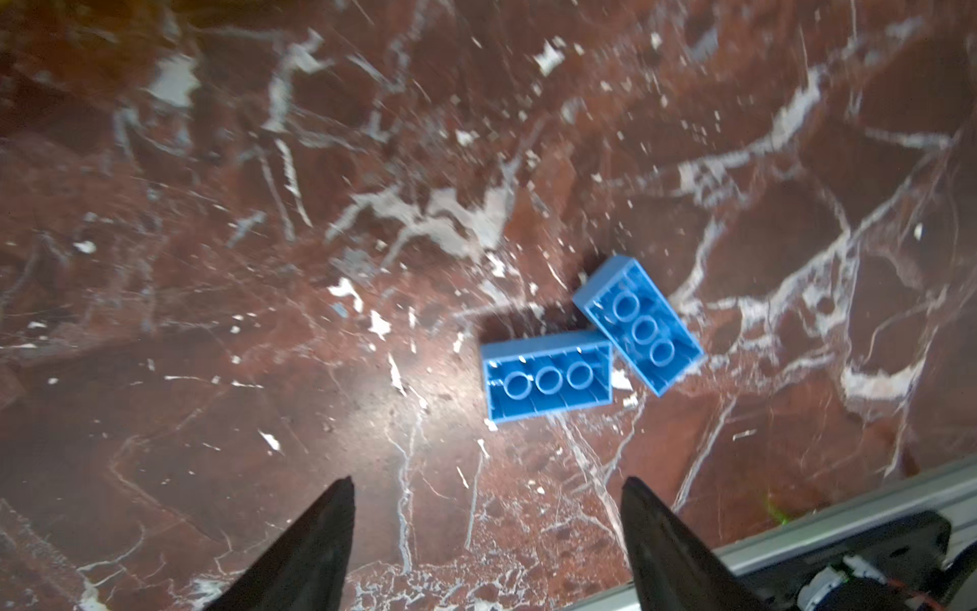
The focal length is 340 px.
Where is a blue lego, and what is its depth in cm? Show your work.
Position in the image: (622, 302)
Endpoints: (596, 271), (684, 370)
Size in pixels = √((684 − 596)² + (370 − 271)²) = 132 px
Physical size ≈ 6.8 cm
Distance from the camera = focal length × physical size / size in pixels = 340 × 6.8 / 132 = 17.5 cm
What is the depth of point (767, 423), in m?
0.223
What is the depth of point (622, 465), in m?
0.216
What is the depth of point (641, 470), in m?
0.219
